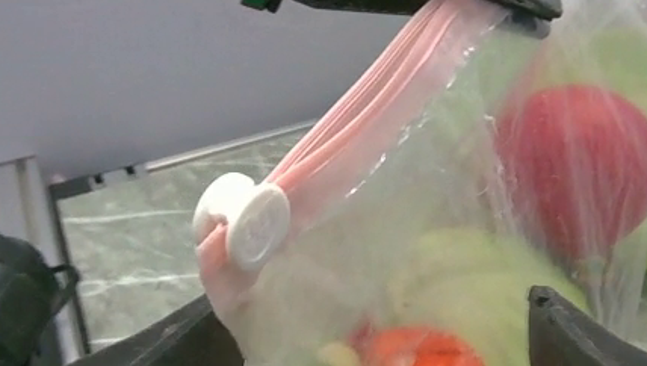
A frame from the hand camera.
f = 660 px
Input: What is the distance between point 251,148 and point 531,114, measured point to point in mm?
Output: 478
Input: Say whether point 186,89 sits closer to the lens than point 32,283 does.
Output: no
Input: Work out how far point 312,26 is from point 186,89. (Unit: mm)
Output: 141
Input: Looking at this photo, would you say point 77,328 is nearer to the camera than point 312,26?
Output: yes
